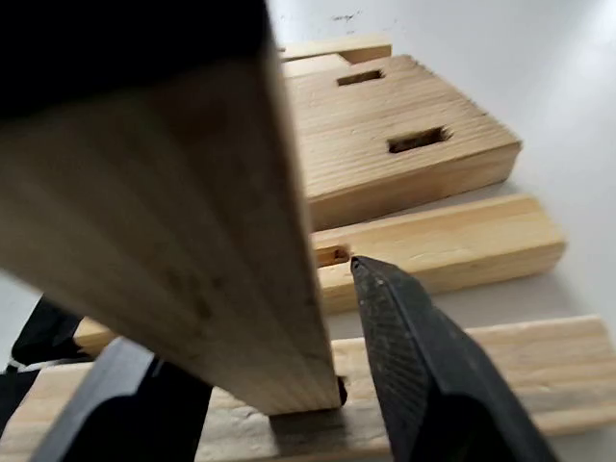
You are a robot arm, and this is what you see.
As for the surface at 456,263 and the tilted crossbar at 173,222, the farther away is the surface at 456,263.
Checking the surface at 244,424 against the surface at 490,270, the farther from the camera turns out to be the surface at 490,270.
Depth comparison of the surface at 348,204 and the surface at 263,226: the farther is the surface at 348,204.
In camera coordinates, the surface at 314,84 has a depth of 0.22 metres.
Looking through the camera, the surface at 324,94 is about 0.21 metres away.
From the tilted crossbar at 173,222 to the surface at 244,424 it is 0.09 metres.
